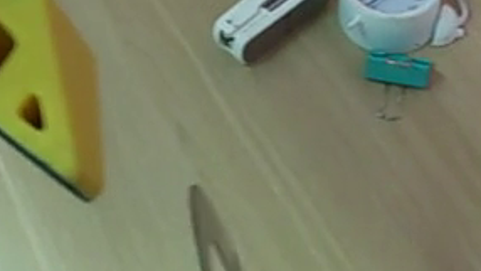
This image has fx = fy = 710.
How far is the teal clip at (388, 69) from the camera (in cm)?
57.2
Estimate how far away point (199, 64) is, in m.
0.59
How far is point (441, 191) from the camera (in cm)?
48.6
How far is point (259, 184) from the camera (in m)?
0.51
